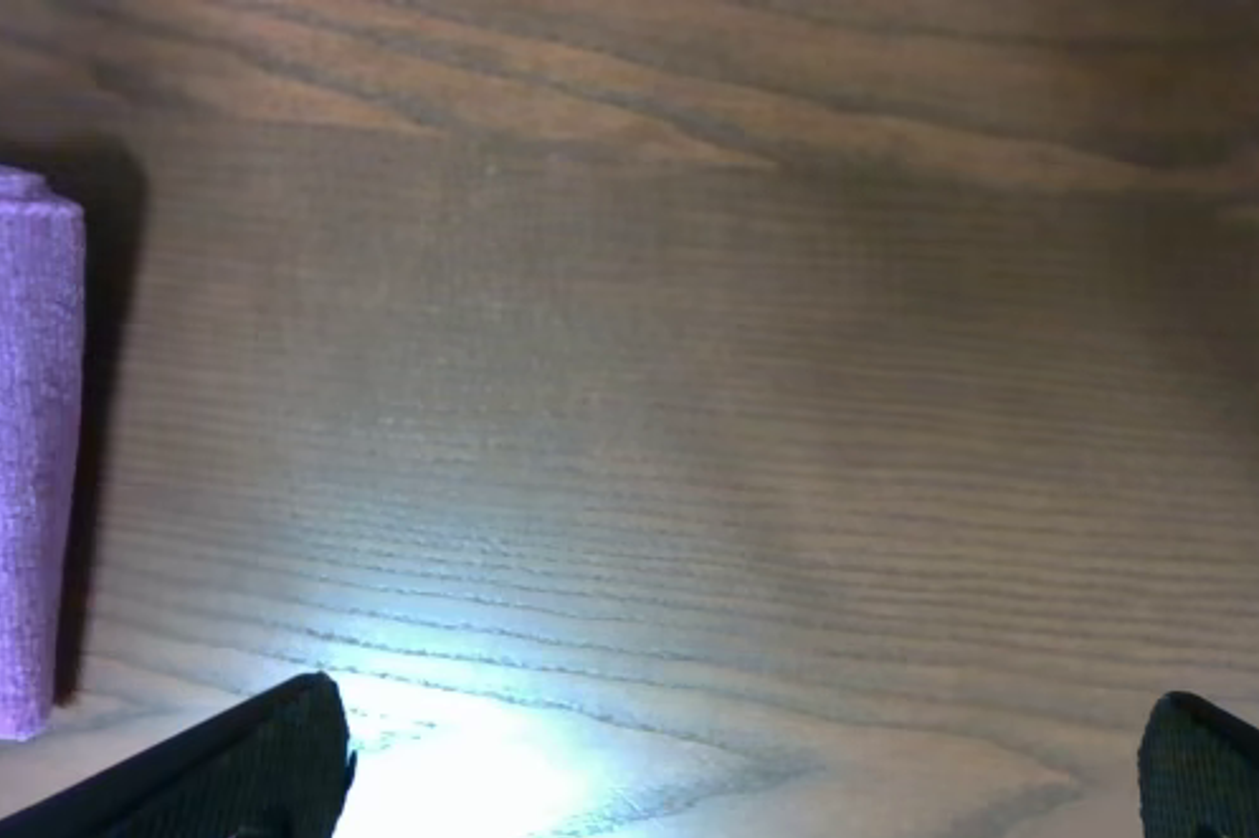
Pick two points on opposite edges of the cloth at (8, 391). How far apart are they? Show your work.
Real span ≈ 15.9 cm
Endpoints: (8, 168), (8, 737)
Span in the image = 737 − 168 = 569 px
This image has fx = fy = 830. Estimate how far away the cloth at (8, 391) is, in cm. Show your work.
Depth = focal length × real span ÷ span in the image = 830 × 15.9 ÷ 569 = 23.2 cm
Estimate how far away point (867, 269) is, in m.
0.251
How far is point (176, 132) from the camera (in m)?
0.244
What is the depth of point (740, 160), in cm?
25.0
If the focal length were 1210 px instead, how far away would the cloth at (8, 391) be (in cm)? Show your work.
Depth = focal length × real span ÷ span in the image = 1210 × 15.9 ÷ 569 = 33.8 cm
